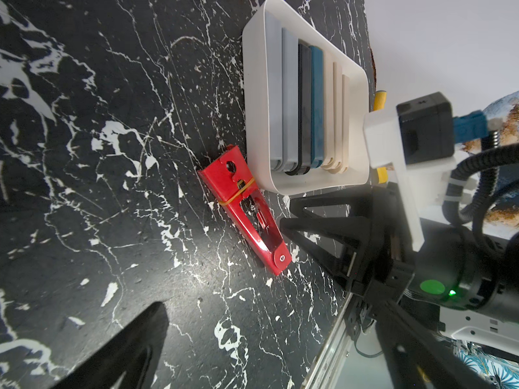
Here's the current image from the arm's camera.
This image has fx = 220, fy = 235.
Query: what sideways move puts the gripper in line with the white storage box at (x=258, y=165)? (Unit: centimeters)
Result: 1.5 centimeters to the left.
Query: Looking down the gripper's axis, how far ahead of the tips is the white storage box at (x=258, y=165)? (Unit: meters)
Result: Approx. 0.146 meters.
